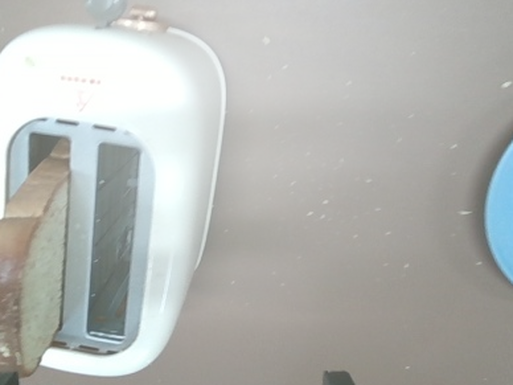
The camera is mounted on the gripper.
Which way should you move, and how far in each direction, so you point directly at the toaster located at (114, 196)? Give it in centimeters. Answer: 5 centimeters to the left, 4 centimeters up
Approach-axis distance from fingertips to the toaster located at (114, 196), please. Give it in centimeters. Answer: 17 centimeters
